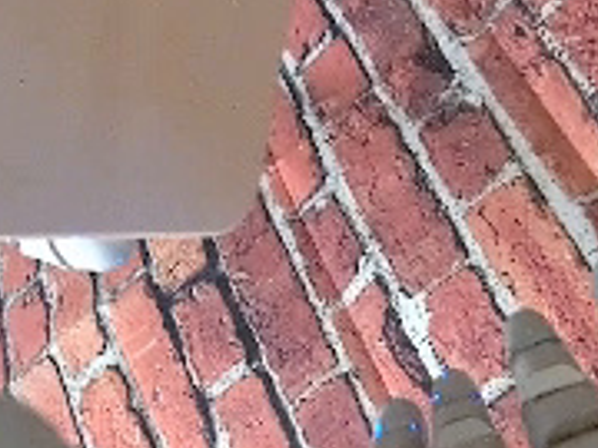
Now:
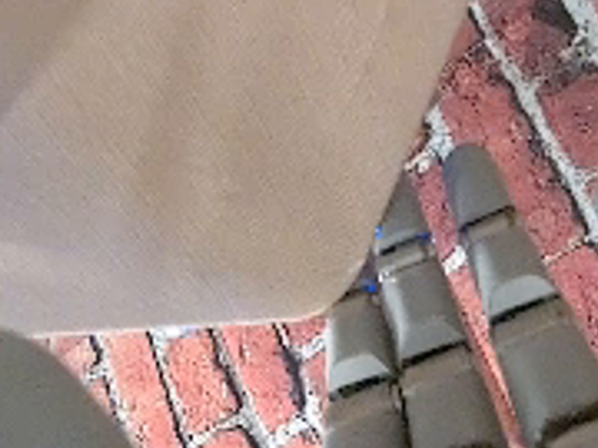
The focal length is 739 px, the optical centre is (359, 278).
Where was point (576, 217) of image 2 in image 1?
[457, 242]
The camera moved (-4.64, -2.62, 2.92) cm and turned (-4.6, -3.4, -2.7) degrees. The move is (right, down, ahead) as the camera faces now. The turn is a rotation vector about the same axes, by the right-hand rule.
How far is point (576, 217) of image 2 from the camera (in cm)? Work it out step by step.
In image 1: (457, 242)
Lens distortion: small
Corrected for the turn = (457, 242) rotated by (4.6, 3.4, 2.7) degrees = (506, 187)
Disparity in x = 506 - 576 = -70 px
Pixels from centre = 506 - 359 = 147 px
Depth = (focal length * move right - pixels from centre * move ahead) / disparity = (739 * (-4.64) - 147 * 2.92) / (-70) = (-3428.96 - 429.24) / (-70) = -3858.2 / (-70) = 55.1 cm
